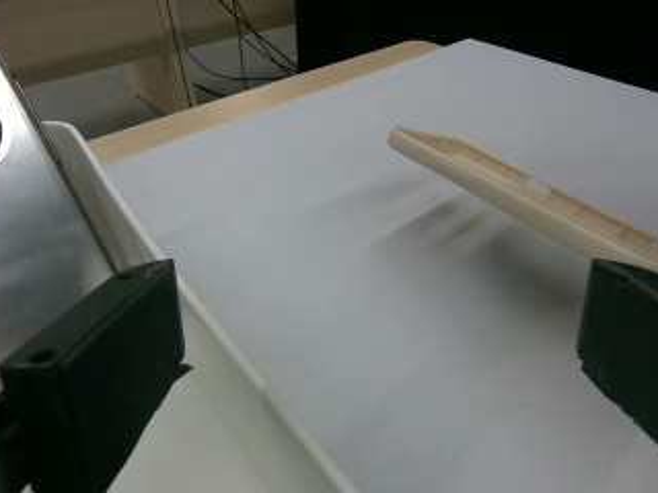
Input: Could you estimate how far point (484, 107) is from the camera, in mm?
Output: I'd say 462 mm.
Input: Could you estimate how far point (60, 335) is from the camera, in mm?
Output: Its depth is about 67 mm.
Input: Give me the range from the camera to point (451, 58). In mm, please.
Output: Roughly 572 mm.
Input: camera to point (560, 339) distance pls
In mm, please.
Output: 243 mm.
Input: is point (408, 323) further away than 100 mm from cam
Output: yes
